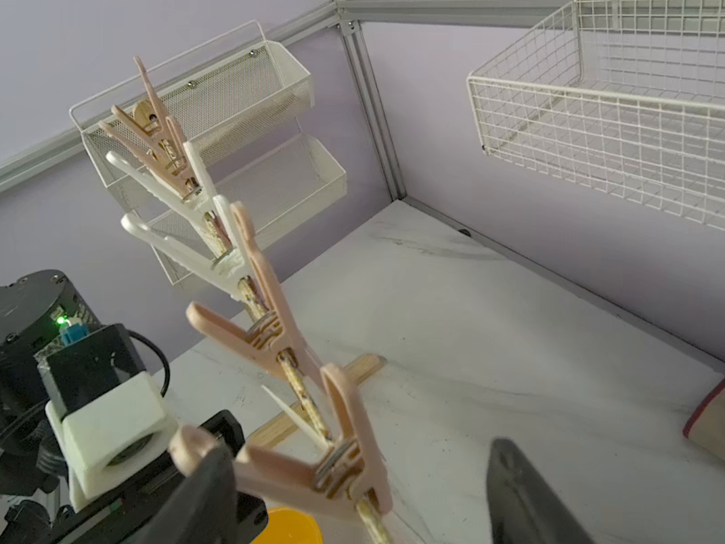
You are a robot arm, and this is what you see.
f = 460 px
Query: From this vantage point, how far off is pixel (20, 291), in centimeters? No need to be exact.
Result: 25 cm
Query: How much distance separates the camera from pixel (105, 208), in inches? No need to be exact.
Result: 29 in
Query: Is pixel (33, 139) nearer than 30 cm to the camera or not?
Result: no
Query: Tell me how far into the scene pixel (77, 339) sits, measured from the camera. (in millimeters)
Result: 192 mm
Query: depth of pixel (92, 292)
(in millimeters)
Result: 776 mm
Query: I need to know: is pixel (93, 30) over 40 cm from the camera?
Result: yes
